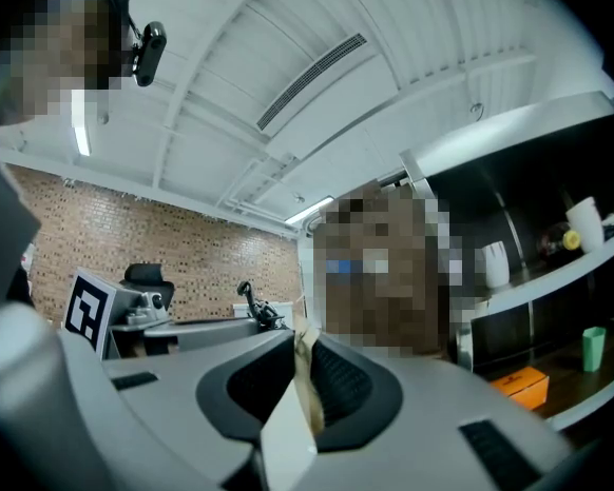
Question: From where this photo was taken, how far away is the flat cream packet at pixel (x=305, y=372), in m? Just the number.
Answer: 0.10

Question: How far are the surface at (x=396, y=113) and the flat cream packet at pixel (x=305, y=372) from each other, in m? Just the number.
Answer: 2.57

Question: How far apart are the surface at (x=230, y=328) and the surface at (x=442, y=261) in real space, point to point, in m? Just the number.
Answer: 0.30

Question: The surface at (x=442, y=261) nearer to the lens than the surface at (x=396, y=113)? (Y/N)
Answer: Y

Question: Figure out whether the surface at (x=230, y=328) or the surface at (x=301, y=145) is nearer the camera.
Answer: surface at (x=230, y=328)

